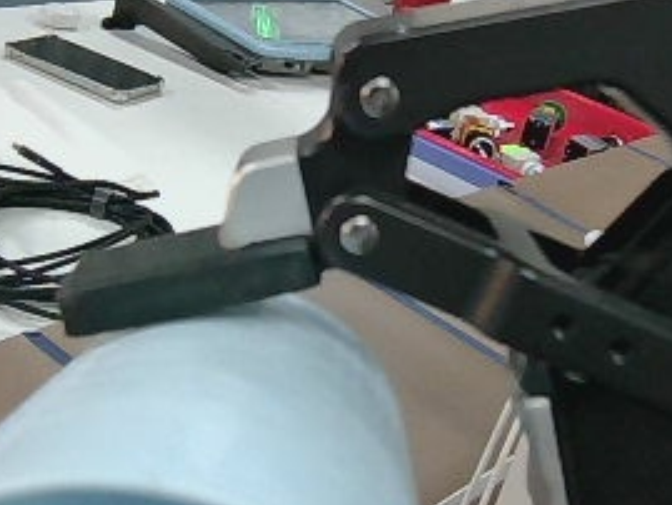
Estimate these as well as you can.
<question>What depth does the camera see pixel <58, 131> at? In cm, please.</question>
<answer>109.8 cm</answer>
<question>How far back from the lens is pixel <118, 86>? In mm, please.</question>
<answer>1202 mm</answer>
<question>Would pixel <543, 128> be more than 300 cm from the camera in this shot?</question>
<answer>no</answer>
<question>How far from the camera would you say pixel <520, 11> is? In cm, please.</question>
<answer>15.5 cm</answer>
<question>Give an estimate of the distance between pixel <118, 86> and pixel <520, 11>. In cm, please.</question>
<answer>108.5 cm</answer>
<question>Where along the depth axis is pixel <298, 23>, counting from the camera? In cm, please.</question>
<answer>145.9 cm</answer>
